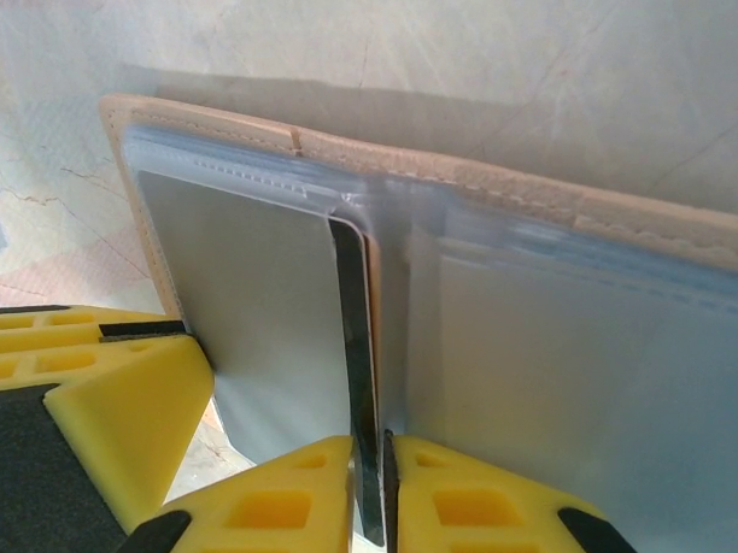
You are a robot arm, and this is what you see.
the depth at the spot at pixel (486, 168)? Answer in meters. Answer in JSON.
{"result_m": 0.067}

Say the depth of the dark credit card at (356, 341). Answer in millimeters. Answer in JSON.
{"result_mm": 89}

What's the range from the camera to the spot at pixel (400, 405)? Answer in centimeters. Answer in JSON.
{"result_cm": 9.3}

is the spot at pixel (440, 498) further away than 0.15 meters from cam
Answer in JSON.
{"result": false}

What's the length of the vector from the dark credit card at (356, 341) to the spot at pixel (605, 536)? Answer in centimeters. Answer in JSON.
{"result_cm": 4.9}

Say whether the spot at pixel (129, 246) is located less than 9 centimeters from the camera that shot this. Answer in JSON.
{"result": false}

